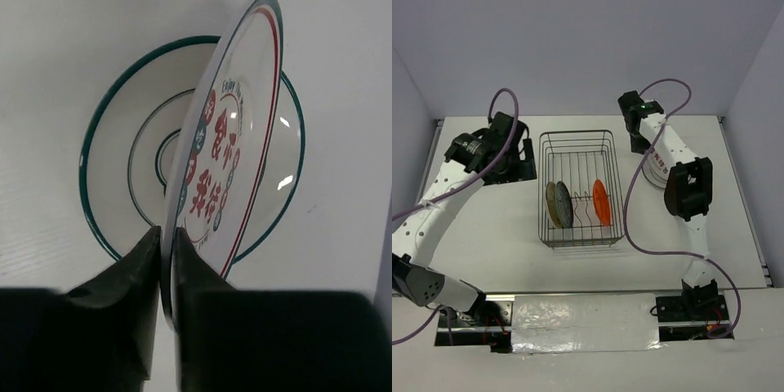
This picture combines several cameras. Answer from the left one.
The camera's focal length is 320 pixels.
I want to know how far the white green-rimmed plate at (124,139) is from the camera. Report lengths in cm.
20.5 cm
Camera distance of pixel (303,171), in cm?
30.9 cm
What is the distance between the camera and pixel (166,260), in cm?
10.4 cm
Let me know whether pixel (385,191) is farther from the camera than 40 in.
nope
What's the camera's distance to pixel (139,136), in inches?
8.3 in
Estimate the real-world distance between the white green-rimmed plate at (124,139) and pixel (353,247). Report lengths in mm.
320 mm
